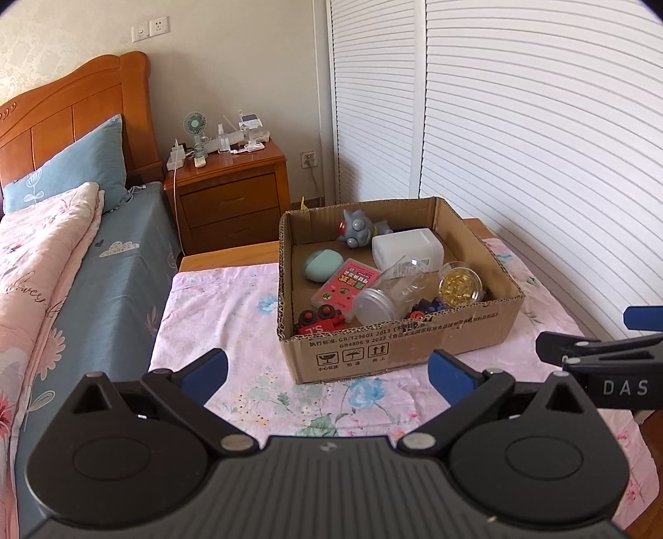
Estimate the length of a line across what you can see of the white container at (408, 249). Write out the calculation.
Actual size ≈ 9.3 cm
Opposite edges: (372, 249), (443, 249)
Apparent size = 443 - 372 = 71 px
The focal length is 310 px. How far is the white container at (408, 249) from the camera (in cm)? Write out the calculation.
Depth = focal length × actual size / apparent size = 310 × 9.3 / 71 = 40.6 cm
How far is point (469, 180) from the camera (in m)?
0.647
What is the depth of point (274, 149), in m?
1.155
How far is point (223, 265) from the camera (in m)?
0.478
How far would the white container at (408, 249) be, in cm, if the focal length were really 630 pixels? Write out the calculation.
Depth = focal length × actual size / apparent size = 630 × 9.3 / 71 = 82.5 cm
